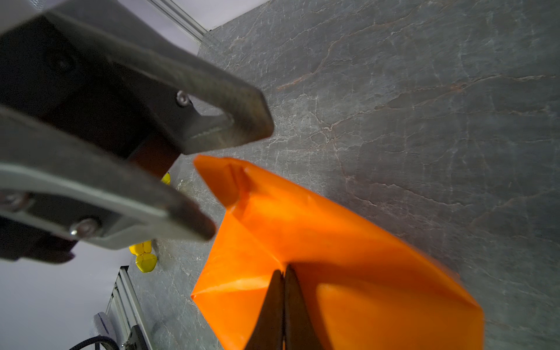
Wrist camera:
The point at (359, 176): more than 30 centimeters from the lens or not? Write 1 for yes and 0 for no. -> 0
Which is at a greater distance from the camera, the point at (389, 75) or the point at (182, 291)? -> The point at (182, 291).
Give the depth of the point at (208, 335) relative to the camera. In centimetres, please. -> 30.4 centimeters.
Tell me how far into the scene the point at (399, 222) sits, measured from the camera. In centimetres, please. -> 18.4 centimeters.
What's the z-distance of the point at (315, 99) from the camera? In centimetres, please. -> 27.9 centimeters.
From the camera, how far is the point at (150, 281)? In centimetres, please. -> 46.3 centimeters.
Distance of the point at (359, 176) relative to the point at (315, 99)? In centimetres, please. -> 12.4 centimeters.
